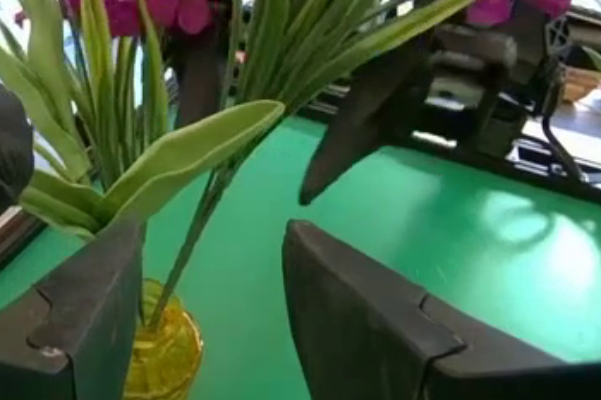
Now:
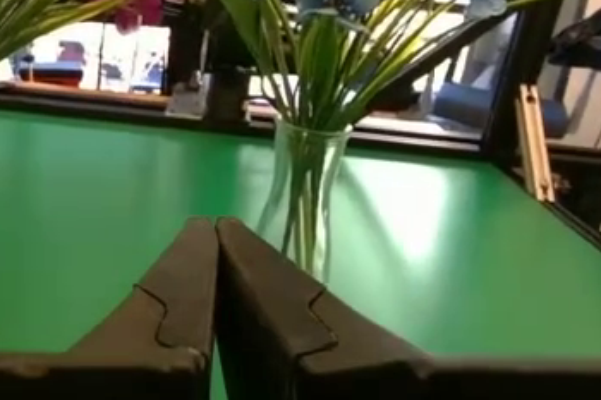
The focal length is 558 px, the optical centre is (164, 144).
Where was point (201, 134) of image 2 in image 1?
[462, 168]
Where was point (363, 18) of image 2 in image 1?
moved
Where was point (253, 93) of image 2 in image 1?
[537, 129]
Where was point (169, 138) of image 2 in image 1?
[415, 165]
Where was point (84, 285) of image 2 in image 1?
out of view
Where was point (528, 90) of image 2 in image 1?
out of view
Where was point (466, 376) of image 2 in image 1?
on the gripper
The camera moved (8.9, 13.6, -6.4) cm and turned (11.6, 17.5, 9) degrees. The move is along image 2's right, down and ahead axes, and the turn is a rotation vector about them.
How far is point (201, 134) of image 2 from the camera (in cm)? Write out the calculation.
Match in image 1: (462, 168)
Lens distortion: small
Without the rotation = (462, 168) rotated by (-11.6, -17.5, -9) degrees = (281, 245)
Shift in y = 245 - 134 = 111 px
Pixels from centre = 245 - 144 = 101 px
Depth = (focal length × move down - pixels from centre × move ahead) / shift = (558 × 13.6 - 101 × (-6.4)) / 111 = (7588.8 - (-646.4)) / 111 = 8235.2 / 111 = 74.2 cm
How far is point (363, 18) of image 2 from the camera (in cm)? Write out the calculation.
Match in image 1: it moved, so can't triangulate
Depth by eye ≈ 23.4 cm
